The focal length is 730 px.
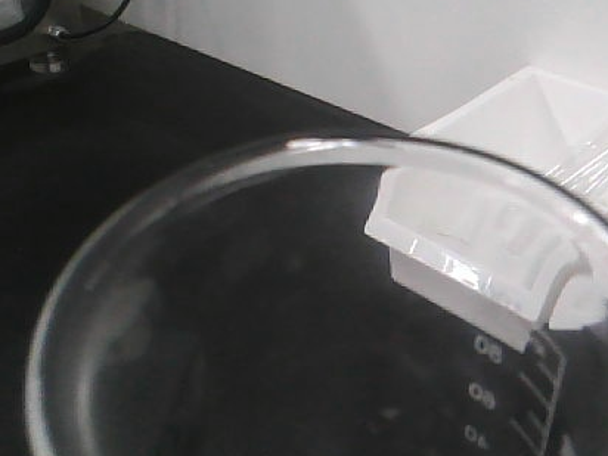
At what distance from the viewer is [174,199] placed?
0.344ft

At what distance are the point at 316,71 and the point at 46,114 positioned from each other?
0.300m

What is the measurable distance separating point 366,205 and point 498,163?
0.078 feet

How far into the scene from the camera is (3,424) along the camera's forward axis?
48.4 centimetres

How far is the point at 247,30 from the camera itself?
88.6 centimetres

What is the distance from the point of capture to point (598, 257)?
0.098m

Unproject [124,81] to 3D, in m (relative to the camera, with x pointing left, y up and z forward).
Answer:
(0.215, 0.177, 0.896)

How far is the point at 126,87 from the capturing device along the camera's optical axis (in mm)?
881

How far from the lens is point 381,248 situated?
4.91 inches

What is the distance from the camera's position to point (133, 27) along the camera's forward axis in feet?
3.403

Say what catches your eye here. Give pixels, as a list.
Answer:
- clear glass beaker (350, 360)

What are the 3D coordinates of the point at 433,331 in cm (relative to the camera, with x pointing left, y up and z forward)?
(-2.2, -1.8, 12.3)

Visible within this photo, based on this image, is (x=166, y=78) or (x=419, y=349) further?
(x=166, y=78)

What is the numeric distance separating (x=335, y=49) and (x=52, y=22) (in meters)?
0.339

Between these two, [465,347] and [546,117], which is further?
[546,117]

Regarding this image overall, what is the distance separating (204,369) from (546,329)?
5.2cm

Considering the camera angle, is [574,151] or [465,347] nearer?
[465,347]

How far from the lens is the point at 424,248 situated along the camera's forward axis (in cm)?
32.5
